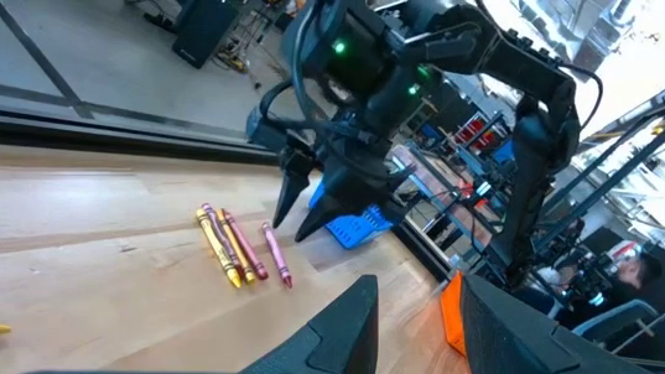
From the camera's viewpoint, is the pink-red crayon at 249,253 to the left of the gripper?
yes
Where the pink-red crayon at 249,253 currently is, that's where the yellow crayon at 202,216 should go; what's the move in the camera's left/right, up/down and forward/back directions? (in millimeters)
right: 44, down: 36, forward: 5
